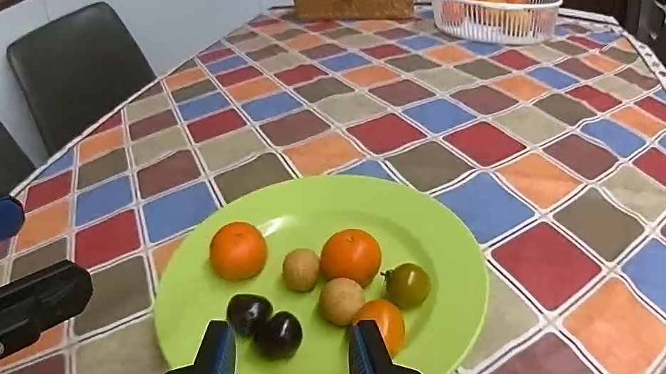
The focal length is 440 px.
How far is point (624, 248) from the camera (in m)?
0.273
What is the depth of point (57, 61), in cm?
94.8
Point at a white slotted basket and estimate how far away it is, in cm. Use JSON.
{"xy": [505, 23], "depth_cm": 64.2}
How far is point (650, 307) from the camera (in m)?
0.227
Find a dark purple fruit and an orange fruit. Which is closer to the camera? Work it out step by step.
Dark purple fruit: at (279, 335), depth ~ 24.5 cm
Orange fruit: at (239, 252), depth ~ 29.7 cm
Depths: 24.5 < 29.7
Closer to the camera: dark purple fruit
